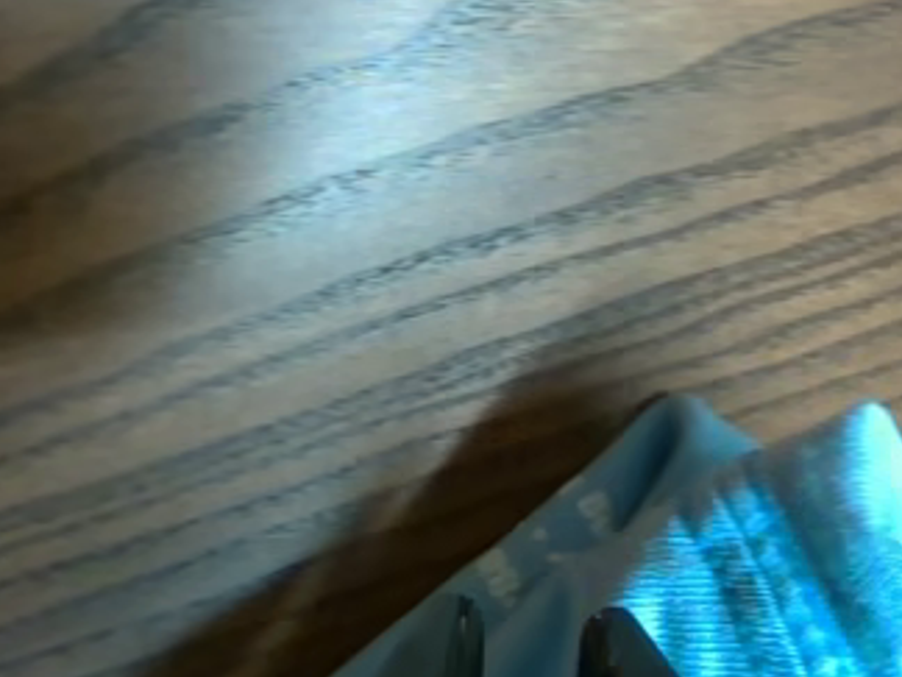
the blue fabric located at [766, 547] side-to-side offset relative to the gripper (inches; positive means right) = +1.0
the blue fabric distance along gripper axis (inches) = 0.4
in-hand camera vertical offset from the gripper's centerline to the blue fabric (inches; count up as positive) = +0.2
